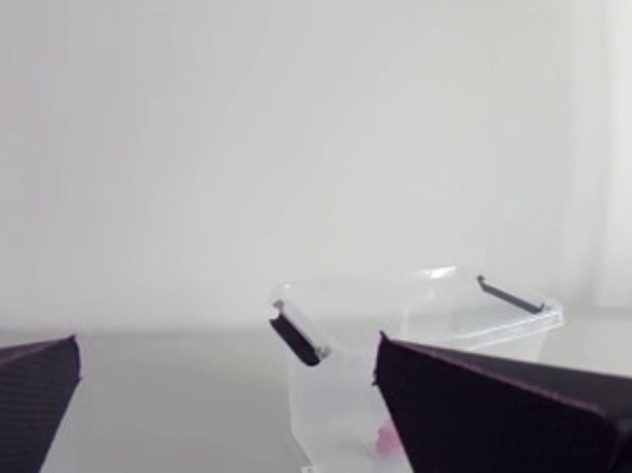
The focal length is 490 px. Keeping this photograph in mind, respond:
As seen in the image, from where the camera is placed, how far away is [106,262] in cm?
53.3

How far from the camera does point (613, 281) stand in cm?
69.0

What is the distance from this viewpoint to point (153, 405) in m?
0.40

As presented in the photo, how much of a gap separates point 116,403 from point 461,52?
553mm

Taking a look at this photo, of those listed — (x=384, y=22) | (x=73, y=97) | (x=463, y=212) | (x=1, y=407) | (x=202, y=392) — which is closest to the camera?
(x=1, y=407)

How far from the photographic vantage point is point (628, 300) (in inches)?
27.84

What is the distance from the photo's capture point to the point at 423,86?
56.0 cm

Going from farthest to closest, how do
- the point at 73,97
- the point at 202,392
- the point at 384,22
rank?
the point at 384,22 → the point at 73,97 → the point at 202,392

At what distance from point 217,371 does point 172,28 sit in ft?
1.24

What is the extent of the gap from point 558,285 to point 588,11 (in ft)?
1.33

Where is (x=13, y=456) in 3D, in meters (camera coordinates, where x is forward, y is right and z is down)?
(0.064, -0.049, 0.038)

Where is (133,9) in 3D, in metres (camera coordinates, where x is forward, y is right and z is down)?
(0.477, -0.197, -0.259)

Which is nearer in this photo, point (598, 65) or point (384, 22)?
point (384, 22)

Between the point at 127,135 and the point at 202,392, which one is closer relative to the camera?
the point at 202,392

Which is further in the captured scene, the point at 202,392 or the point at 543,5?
the point at 543,5

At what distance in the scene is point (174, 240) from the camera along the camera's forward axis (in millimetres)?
543

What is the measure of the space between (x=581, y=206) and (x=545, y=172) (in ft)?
0.30

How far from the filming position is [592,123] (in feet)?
2.03

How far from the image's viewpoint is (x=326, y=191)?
1.851ft

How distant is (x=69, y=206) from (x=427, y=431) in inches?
20.82

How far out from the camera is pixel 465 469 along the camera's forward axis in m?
0.07

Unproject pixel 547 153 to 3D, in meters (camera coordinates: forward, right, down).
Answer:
(0.614, 0.325, -0.111)

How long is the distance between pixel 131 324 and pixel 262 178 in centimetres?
23.8
